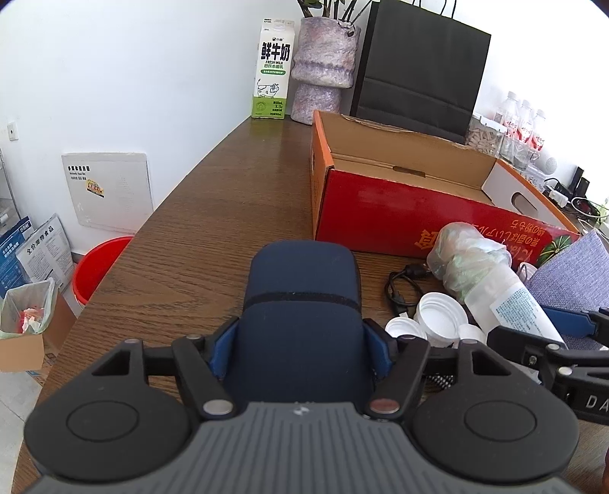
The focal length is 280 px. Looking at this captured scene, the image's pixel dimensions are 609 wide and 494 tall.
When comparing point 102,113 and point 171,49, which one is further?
point 102,113

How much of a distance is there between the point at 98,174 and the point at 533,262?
115.2 cm

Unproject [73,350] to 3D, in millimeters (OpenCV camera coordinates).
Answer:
(-146, 62, 130)

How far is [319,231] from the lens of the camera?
0.748 feet

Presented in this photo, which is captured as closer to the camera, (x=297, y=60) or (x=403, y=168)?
(x=403, y=168)

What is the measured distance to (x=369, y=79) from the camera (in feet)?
1.600

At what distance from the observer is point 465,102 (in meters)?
0.476

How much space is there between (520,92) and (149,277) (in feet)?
2.975

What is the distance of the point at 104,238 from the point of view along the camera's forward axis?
970 mm

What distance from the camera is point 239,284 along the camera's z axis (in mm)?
198

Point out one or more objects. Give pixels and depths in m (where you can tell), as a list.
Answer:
- black cable [400, 289]
- brown wooden table [213, 213]: 0.262 m

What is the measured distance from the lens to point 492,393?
0.054 meters

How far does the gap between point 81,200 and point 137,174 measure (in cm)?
34.2

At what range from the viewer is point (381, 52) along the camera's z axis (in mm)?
449

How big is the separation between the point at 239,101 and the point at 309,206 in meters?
0.510

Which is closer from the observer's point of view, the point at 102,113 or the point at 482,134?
the point at 482,134

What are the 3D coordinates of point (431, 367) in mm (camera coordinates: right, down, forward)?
(46, 40, 88)

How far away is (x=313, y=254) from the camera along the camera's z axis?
0.141 m
